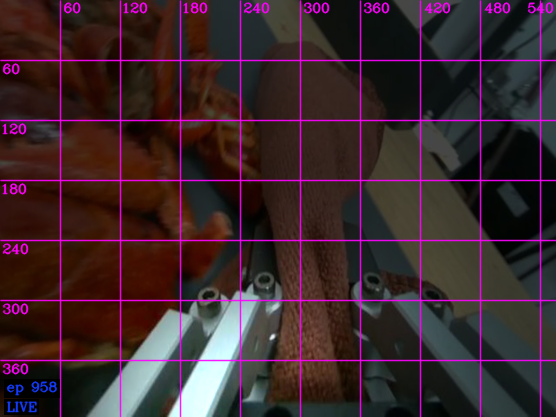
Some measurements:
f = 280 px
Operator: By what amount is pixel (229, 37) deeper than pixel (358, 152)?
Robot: Around 88 mm
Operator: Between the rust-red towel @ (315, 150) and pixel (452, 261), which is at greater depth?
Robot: Pixel (452, 261)
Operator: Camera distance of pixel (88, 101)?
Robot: Around 111 mm
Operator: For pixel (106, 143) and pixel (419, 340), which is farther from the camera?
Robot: Pixel (106, 143)
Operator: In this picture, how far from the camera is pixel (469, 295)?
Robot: Around 259 mm
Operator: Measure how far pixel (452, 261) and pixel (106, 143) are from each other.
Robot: Around 290 mm
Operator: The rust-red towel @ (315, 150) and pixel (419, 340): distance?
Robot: Around 61 mm
